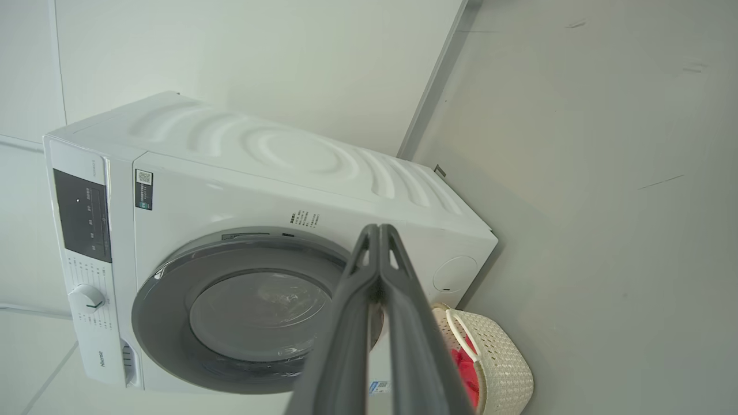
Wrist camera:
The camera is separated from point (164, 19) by 69.3 centimetres.
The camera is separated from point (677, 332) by 28.5 centimetres.
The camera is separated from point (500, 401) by 39.1 centimetres.
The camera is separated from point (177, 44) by 72.3 centimetres.
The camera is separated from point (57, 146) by 31.9 centimetres.
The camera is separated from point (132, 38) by 69.8 centimetres.
